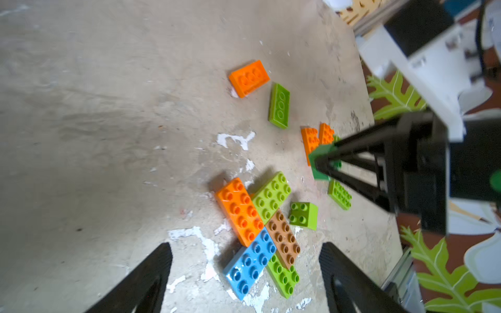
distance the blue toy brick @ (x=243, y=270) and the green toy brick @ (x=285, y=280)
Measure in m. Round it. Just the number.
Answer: 0.08
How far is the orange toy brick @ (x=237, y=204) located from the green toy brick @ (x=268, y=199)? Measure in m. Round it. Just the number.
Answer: 0.05
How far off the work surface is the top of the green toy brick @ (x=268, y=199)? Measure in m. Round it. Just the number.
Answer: 0.02
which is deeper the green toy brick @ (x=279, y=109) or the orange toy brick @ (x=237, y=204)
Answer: green toy brick
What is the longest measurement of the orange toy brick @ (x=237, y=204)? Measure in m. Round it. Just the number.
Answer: 0.06
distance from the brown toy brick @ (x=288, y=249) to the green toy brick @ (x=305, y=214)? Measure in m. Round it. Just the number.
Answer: 0.05
